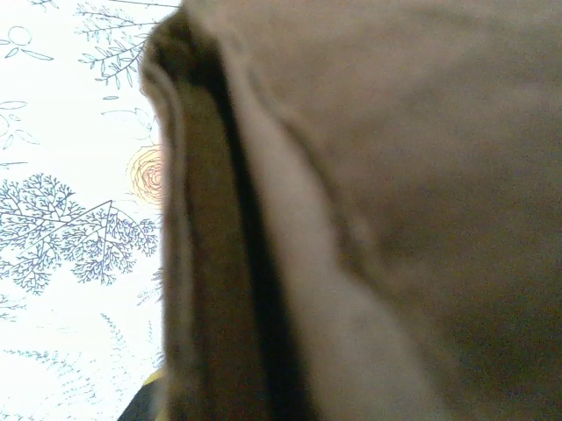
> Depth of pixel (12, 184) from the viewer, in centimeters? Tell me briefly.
Pixel (12, 184) lies at roughly 15.8 cm from the camera.
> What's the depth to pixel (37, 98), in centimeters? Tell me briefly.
The estimated depth of pixel (37, 98) from the camera is 15.9 cm.
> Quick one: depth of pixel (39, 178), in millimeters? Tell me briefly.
The distance from the camera to pixel (39, 178) is 164 mm.
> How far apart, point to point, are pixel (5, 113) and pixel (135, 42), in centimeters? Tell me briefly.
The vector from pixel (5, 113) to pixel (135, 42) has a length of 7.1 cm.
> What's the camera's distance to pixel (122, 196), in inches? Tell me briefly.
The range from the camera to pixel (122, 196) is 7.4 in.
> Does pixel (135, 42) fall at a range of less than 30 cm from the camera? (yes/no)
Yes.
